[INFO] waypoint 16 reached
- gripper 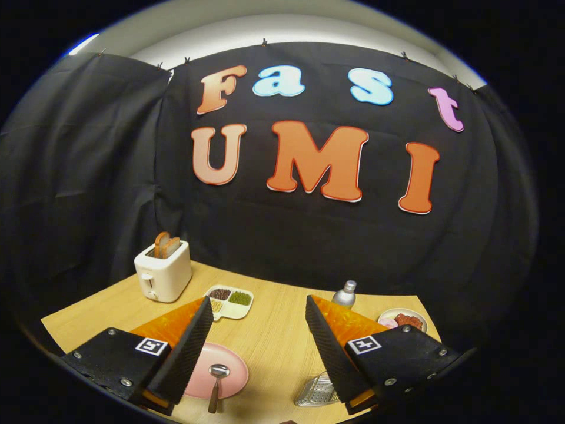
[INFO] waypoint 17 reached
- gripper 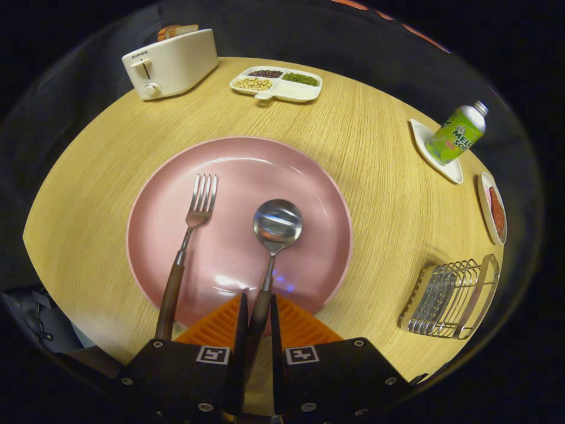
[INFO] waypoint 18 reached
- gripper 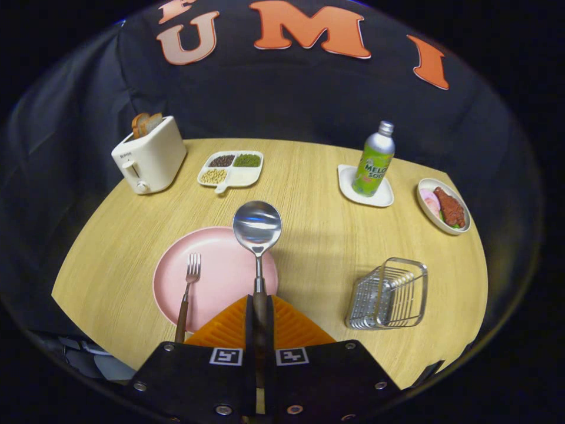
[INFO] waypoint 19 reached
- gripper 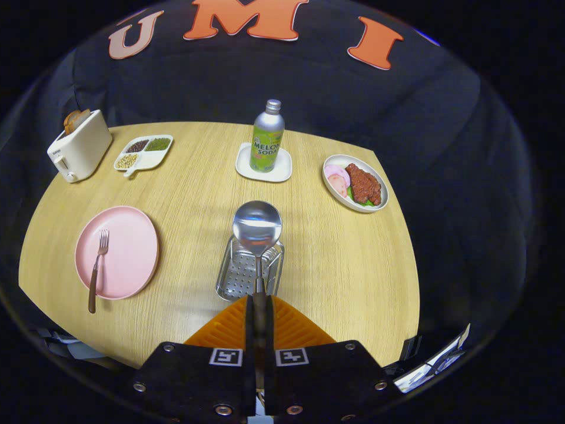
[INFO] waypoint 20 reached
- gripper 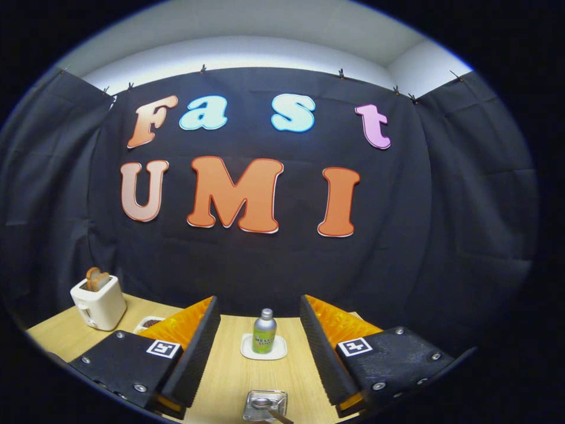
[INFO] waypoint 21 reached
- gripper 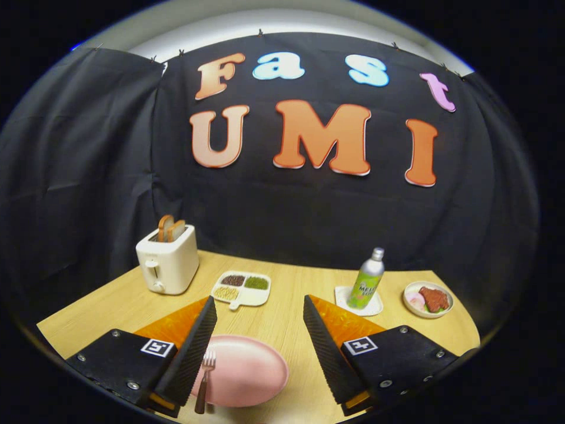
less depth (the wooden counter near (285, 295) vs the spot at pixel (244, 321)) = spot at pixel (244, 321)
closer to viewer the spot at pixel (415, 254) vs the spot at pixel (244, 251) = spot at pixel (415, 254)
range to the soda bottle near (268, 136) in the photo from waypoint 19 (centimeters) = 35.1
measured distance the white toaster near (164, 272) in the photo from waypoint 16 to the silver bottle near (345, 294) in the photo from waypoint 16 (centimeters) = 48.9
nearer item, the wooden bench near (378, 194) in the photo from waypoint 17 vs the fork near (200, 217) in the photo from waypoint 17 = fork
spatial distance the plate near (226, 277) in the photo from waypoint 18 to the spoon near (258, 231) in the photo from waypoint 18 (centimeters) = 17.3
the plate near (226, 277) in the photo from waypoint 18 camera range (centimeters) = 28.8
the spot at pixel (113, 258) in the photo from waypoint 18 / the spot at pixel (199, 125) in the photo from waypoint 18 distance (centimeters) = 72.8
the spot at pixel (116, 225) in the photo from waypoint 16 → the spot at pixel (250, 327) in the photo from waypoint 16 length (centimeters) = 87.3
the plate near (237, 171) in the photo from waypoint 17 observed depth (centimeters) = 20.0
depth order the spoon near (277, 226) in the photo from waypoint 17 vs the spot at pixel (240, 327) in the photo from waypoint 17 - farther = spoon near (277, 226) in the photo from waypoint 17
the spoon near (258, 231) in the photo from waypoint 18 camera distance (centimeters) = 16.6
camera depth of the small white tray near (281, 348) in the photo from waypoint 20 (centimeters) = 44.4
